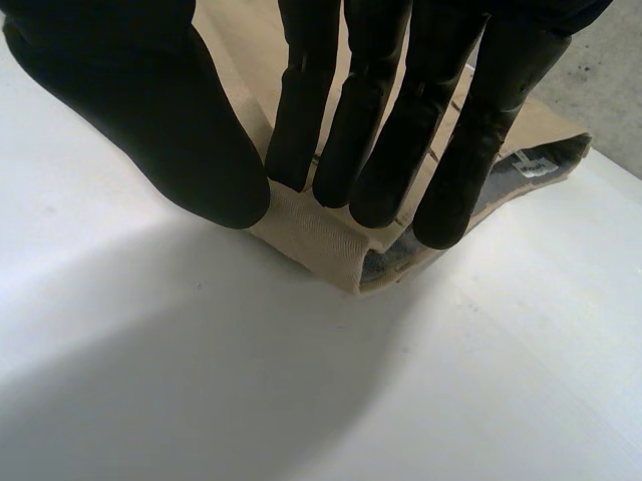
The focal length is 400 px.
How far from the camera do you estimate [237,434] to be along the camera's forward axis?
0.327 feet

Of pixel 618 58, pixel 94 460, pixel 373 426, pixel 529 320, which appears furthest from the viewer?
pixel 618 58

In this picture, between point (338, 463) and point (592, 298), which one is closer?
point (338, 463)

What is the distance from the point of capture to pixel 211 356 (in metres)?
0.111

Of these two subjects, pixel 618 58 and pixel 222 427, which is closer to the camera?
pixel 222 427

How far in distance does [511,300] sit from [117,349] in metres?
0.160

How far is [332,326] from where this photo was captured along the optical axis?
13.1 centimetres

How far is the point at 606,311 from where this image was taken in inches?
8.10

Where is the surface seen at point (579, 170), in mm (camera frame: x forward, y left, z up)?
(420, -281, 71)

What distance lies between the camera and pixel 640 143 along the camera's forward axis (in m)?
0.543

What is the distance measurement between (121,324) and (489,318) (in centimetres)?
13.8

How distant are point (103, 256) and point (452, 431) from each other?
120 mm

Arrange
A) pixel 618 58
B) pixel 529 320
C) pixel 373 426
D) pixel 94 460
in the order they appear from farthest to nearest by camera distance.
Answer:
pixel 618 58 → pixel 529 320 → pixel 373 426 → pixel 94 460

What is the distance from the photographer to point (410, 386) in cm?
12.6

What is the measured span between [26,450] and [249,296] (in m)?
0.066

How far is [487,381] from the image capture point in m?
0.139

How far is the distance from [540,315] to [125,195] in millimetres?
182

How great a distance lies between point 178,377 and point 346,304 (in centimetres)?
6.0

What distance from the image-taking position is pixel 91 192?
13.8 cm

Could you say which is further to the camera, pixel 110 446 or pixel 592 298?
pixel 592 298

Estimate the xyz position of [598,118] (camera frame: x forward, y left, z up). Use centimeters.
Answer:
(56.5, -40.5, 17.1)

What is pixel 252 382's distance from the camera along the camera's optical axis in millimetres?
110

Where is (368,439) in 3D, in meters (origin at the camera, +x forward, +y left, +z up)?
(0.109, -0.014, -0.056)
